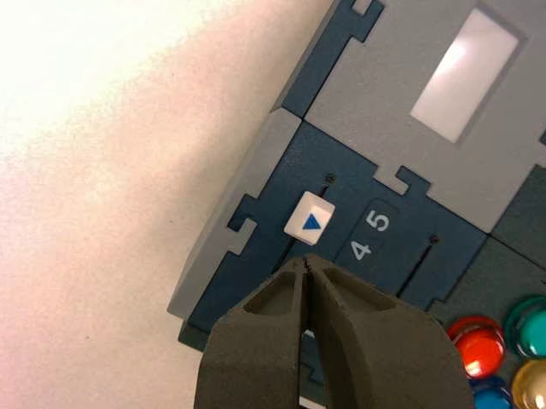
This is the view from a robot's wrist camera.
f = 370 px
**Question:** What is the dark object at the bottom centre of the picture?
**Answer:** A gripper's fingers

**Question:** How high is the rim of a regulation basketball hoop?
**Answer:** It is 10 feet, or about 3.05 metres, above the floor.

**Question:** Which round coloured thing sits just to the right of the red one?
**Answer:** A green round piece sits just to the right of the red one.

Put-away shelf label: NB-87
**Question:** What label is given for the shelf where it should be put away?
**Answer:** NB-87

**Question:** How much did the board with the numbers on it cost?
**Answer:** Can't tell from the photo.

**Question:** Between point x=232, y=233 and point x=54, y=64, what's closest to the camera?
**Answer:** point x=232, y=233

